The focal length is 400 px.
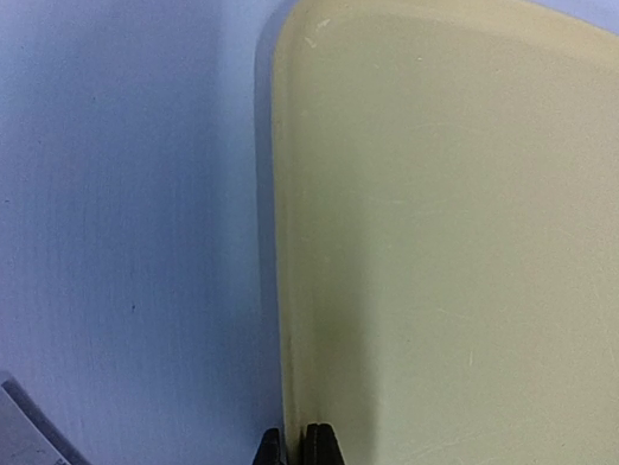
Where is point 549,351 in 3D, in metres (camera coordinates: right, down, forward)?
(0.077, 0.038, 0.110)

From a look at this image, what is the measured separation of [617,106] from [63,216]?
0.187 m

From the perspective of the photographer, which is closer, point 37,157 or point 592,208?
point 37,157

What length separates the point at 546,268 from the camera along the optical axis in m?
0.110

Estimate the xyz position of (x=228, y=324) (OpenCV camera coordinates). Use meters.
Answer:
(-0.020, 0.022, 0.094)

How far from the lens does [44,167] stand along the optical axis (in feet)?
0.283

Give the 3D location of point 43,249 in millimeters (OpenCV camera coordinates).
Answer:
(-67, 4, 86)

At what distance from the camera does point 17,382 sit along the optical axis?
8.3cm

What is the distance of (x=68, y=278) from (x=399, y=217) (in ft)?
0.279

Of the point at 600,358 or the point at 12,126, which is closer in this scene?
the point at 12,126

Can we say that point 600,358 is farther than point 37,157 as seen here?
Yes

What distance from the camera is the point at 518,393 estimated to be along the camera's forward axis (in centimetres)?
10.8

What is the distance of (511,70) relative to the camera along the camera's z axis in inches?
4.33

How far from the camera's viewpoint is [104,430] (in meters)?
0.088

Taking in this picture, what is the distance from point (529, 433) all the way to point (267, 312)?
3.82 inches

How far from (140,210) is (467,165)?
0.087 metres

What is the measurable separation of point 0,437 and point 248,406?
2.96 inches

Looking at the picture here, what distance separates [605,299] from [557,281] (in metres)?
0.027

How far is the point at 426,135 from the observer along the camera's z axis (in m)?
0.104

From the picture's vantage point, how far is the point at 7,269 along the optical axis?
0.084 m

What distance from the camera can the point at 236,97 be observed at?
3.76 inches
